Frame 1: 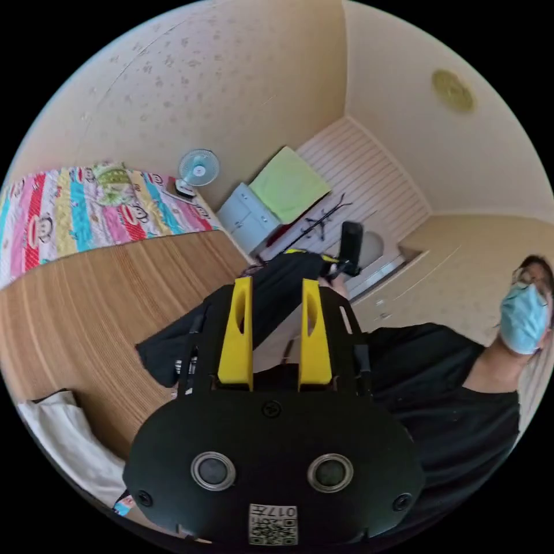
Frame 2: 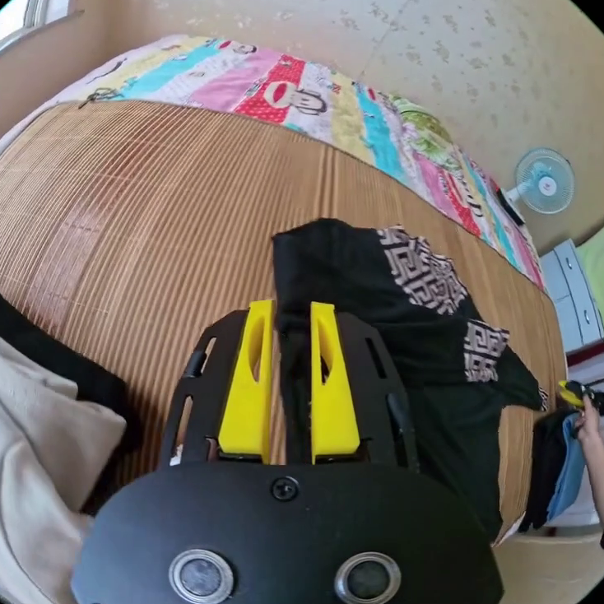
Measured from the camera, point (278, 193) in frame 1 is 1.92 metres away.
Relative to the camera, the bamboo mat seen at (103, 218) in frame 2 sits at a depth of 0.19 metres.
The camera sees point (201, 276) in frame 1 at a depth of 0.85 metres.
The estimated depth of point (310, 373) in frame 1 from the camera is 0.06 metres.
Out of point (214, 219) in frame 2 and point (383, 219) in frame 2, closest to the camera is point (214, 219) in frame 2.
